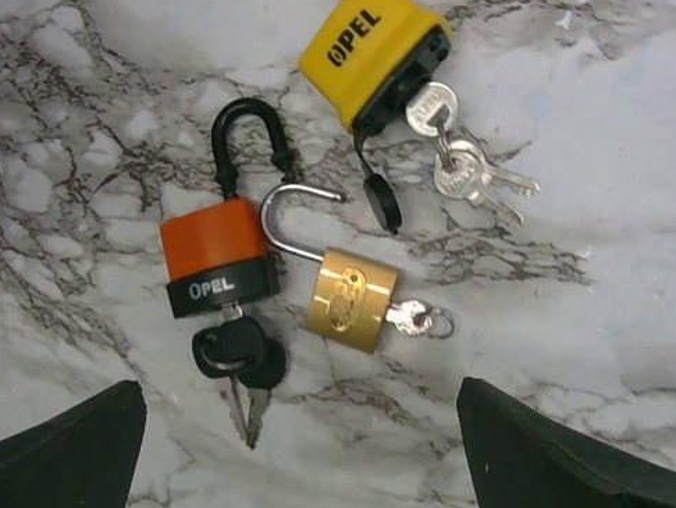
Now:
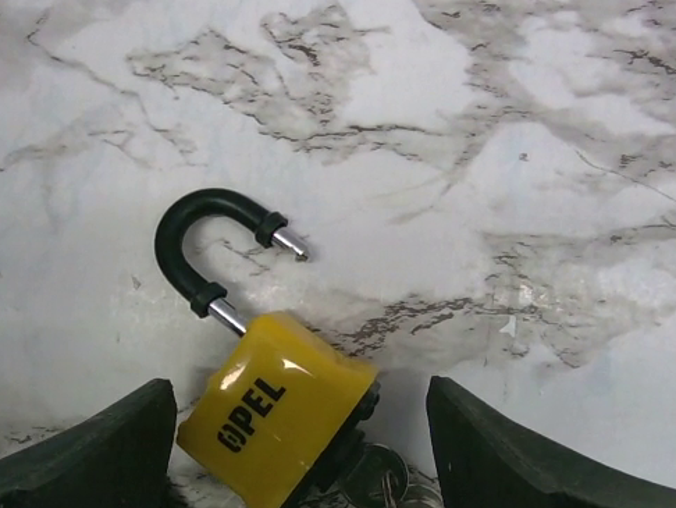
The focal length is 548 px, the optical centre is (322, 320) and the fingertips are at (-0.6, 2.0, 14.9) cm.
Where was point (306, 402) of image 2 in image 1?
[394, 28]
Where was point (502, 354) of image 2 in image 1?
[554, 43]
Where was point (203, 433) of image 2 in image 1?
[317, 53]
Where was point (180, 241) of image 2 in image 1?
out of view
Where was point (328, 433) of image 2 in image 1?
[405, 51]
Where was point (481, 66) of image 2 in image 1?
out of view
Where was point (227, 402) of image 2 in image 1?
[338, 27]
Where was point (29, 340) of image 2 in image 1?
[204, 5]
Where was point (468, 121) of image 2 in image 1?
out of view
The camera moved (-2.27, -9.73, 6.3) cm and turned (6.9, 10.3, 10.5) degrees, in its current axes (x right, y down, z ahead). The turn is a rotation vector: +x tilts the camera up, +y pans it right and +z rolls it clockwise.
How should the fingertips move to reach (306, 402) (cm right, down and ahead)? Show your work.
Same point in image 1: (394, 28)
Lens distortion: small
With the camera's turn undone = (394, 28) rotated by (-6.9, -10.3, -10.5) degrees = (249, 109)
Parallax in y = 109 - 402 = -293 px
Pixels from centre = 109 - 320 = -211 px
Depth = (focal length * move down - pixels from centre * move ahead) / parallax = (548 * (-9.73) - (-211) * 6.3) / (-293) = (-5332.04 - (-1329.3)) / (-293) = -4002.74 / (-293) = 13.7 cm
Right of the camera = (x - centre x) * depth / focal length = (306 - 322) * 13.7 / 548 = -0.4 cm
Down from the camera = (y - centre y) * depth / focal length = (402 - 320) * 13.7 / 548 = 2.0 cm
From the fingertips = (right, down, depth) - fingertips = (-0.4, 2.0, 13.7) - (-0.6, 2.0, 14.9) = (0.2, 0.0, -1.2) cm
Between the fingers? yes
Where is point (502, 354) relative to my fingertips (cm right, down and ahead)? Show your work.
Same point in image 1: (554, 43)
Lens distortion: small
With the camera's turn undone = (554, 43) rotated by (-6.9, -10.3, -10.5) degrees = (394, 107)
Parallax in y = 107 - 354 = -247 px
Pixels from centre = 107 - 320 = -213 px
Depth = (focal length * move down - pixels from centre * move ahead) / parallax = (548 * (-9.73) - (-213) * 6.3) / (-247) = (-5332.04 - (-1341.9)) / (-247) = -3990.14 / (-247) = 16.2 cm
Right of the camera = (x - centre x) * depth / focal length = (502 - 322) * 16.2 / 548 = 5.3 cm
Down from the camera = (y - centre y) * depth / focal length = (354 - 320) * 16.2 / 548 = 1.0 cm
From the fingertips = (right, down, depth) - fingertips = (5.3, 1.0, 16.2) - (-0.6, 2.0, 14.9) = (5.9, -1.0, 1.3) cm
Between the fingers? no
